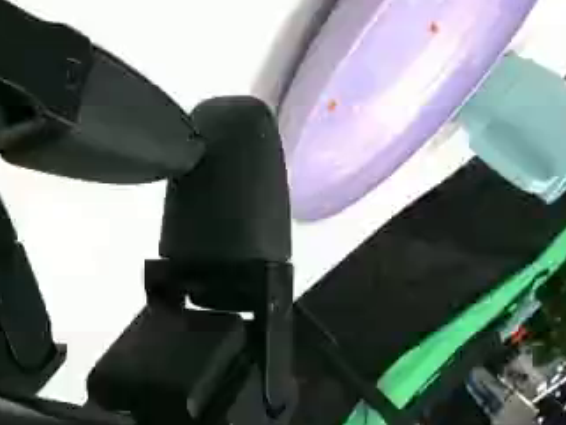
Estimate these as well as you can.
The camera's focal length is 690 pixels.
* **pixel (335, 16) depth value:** 28 centimetres
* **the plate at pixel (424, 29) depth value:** 38 centimetres
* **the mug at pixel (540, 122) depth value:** 51 centimetres
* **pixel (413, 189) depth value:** 64 centimetres
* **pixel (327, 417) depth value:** 89 centimetres
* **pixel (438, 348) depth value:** 99 centimetres
